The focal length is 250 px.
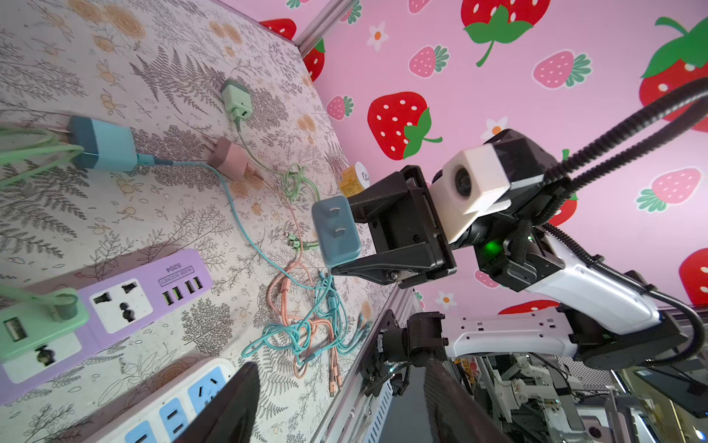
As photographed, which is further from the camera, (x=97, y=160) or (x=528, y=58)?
(x=528, y=58)

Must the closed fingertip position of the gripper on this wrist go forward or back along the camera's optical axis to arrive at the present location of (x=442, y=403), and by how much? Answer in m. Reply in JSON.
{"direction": "back", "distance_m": 0.017}

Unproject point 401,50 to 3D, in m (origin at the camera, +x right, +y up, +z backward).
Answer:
(0.154, 0.451, -0.656)

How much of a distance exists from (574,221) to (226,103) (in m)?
0.793

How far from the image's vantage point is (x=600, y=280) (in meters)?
0.308

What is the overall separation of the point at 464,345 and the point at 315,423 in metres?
0.290

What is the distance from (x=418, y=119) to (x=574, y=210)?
430 millimetres

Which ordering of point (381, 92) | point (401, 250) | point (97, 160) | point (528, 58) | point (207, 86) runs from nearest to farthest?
point (401, 250) → point (97, 160) → point (207, 86) → point (528, 58) → point (381, 92)

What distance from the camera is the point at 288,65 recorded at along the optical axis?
63.9cm

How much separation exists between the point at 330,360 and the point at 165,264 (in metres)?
0.299

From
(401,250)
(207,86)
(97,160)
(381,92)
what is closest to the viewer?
(401,250)

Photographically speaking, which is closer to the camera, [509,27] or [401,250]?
[401,250]

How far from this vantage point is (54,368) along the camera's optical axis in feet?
0.574

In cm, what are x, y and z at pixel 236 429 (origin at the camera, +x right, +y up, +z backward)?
(-3.2, -5.6, -7.5)

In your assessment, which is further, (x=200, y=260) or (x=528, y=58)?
(x=528, y=58)

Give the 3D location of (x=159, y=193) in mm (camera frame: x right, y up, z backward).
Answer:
(-220, 43, -296)

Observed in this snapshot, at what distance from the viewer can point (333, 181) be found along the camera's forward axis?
0.636 meters

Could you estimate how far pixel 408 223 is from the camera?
0.226 metres

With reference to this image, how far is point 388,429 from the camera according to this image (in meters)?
0.500

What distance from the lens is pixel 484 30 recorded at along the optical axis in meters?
0.569

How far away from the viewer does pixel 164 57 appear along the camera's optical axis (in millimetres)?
360

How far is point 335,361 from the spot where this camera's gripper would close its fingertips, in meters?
0.378

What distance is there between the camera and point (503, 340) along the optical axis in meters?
0.432

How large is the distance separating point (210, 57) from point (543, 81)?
684 millimetres

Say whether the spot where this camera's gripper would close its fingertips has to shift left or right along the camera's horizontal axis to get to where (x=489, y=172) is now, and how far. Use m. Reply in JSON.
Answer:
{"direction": "right", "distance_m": 0.088}

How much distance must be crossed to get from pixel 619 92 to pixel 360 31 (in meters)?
0.601

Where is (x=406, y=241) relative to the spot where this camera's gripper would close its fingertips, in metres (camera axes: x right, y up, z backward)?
(0.059, 0.043, -0.137)
